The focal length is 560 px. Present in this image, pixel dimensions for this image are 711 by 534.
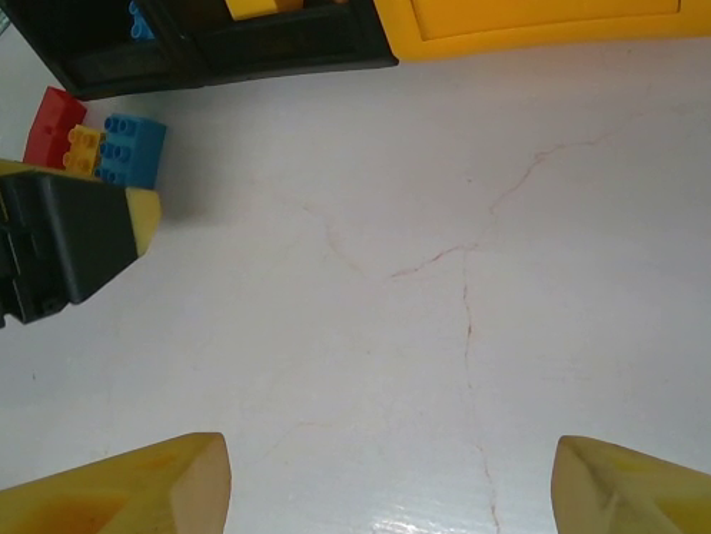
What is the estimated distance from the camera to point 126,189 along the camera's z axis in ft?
0.89

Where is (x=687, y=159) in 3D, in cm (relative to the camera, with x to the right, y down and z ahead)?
(11.7, -3.8, 19.0)

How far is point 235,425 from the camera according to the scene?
30.6 cm

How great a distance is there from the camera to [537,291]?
0.22 meters

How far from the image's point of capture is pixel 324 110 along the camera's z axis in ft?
0.94

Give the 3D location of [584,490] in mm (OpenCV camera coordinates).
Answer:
(33, 32, 80)

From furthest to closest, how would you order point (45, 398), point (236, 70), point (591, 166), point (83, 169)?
1. point (45, 398)
2. point (83, 169)
3. point (236, 70)
4. point (591, 166)

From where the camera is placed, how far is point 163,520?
70 mm

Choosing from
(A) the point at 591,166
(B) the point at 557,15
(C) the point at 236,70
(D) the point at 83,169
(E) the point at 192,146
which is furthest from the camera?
(D) the point at 83,169

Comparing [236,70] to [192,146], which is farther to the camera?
[192,146]

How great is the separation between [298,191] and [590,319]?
157mm

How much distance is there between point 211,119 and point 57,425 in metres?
0.24

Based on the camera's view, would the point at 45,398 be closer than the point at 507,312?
No

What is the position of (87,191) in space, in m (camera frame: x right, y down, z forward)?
(-0.119, -0.034, 0.256)

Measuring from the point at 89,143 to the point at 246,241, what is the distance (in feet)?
0.46

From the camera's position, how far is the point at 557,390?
8.31 inches

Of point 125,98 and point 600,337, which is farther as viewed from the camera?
point 125,98

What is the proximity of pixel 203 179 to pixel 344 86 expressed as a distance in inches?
4.20

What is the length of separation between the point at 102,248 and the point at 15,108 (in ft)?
0.96

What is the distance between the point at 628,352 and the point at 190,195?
9.96 inches

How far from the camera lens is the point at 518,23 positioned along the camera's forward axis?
194mm

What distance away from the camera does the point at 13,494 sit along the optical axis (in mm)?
72

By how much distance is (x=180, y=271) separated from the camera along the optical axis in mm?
340
